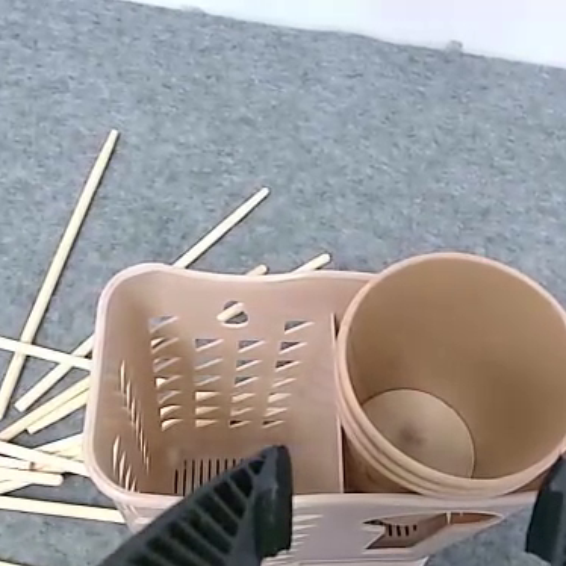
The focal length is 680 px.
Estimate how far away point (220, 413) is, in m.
0.306
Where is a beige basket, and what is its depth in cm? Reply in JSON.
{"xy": [192, 391], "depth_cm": 28.3}
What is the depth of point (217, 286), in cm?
21.6
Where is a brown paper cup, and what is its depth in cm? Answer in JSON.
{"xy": [462, 363], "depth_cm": 24.8}
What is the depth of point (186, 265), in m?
0.386
